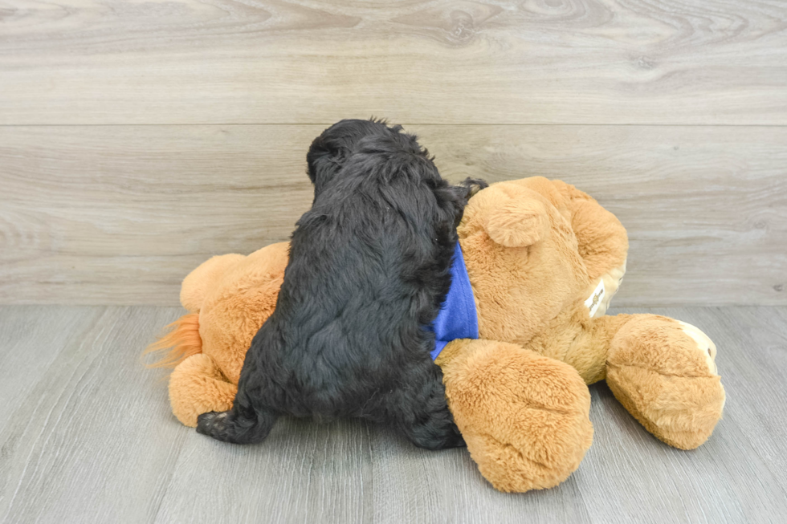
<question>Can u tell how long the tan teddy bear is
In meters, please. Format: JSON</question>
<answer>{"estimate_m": 0.520}</answer>
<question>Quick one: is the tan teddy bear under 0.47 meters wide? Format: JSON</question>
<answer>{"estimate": true}</answer>
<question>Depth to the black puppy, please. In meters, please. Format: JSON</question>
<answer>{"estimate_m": 0.661}</answer>
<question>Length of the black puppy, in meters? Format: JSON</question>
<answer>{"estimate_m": 0.269}</answer>
